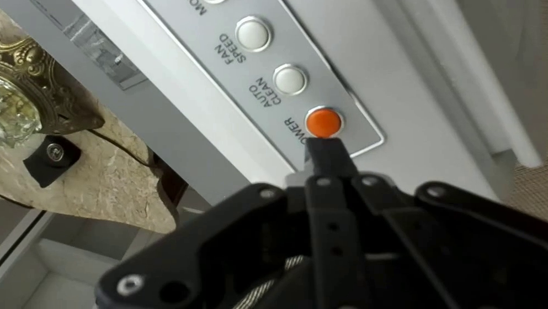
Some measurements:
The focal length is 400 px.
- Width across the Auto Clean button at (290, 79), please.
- 0.015 metres
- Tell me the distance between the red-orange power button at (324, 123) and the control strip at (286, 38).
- 0.043 metres
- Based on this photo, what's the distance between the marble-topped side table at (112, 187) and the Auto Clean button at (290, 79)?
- 0.709 metres
